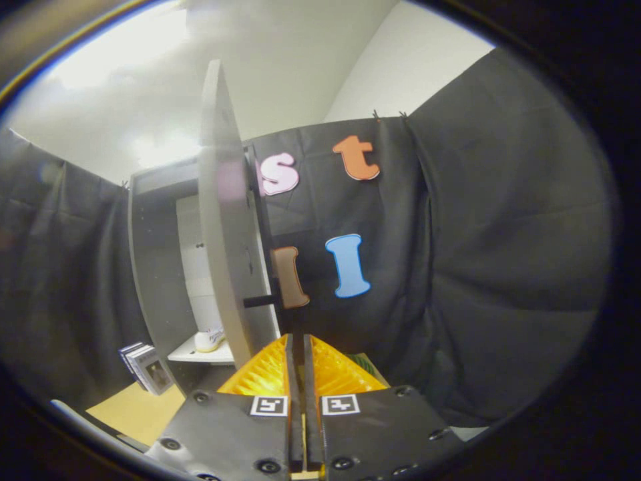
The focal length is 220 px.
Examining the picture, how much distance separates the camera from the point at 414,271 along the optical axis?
86.8cm

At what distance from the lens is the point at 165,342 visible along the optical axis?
1.464 ft

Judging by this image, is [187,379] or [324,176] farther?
[324,176]

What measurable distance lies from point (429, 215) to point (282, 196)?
0.652 meters

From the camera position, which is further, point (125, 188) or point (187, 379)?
point (125, 188)

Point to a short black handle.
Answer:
(262, 300)

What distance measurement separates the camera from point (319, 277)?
93.4cm

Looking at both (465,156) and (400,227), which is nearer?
(465,156)

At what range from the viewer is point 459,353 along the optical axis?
25.78 inches

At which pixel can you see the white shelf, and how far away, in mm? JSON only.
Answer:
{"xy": [189, 355], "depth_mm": 454}

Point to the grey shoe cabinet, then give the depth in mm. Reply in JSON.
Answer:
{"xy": [153, 267], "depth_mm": 504}

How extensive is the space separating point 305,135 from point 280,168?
26.0cm

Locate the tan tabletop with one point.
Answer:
(133, 411)

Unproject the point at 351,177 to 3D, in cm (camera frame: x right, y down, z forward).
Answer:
(14.2, -32.1, 93.2)

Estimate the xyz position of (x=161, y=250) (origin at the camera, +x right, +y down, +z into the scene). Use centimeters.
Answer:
(-51.2, 3.4, 57.6)

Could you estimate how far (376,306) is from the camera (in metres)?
0.886

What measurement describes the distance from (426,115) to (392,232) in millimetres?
637

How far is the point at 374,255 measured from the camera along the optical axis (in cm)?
90.4

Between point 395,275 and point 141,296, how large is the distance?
905 millimetres

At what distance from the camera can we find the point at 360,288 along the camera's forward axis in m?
0.902

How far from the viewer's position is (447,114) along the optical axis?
61.0cm
